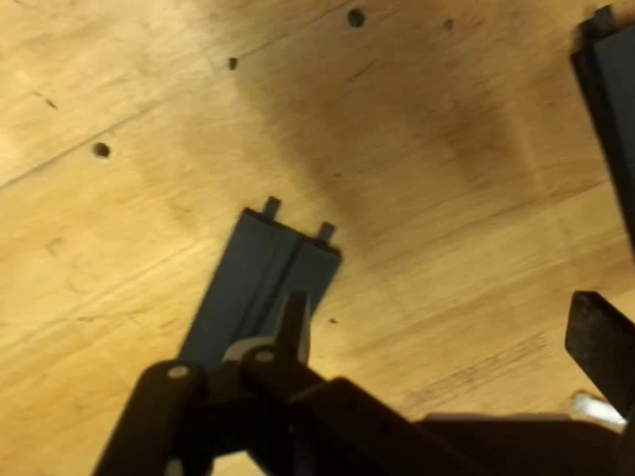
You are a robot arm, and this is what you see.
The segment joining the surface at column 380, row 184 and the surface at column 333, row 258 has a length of 5.2 centimeters.
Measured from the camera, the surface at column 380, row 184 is 28.4 centimeters away.
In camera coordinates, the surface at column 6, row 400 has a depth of 33.7 centimeters.
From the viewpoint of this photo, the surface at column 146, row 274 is 30.7 centimeters away.
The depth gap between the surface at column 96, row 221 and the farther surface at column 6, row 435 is 4.8 centimeters.
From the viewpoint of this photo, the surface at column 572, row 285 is 30.2 centimeters away.
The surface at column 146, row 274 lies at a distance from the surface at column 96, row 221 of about 4.2 centimeters.
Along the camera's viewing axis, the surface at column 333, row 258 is 29.0 centimeters out.
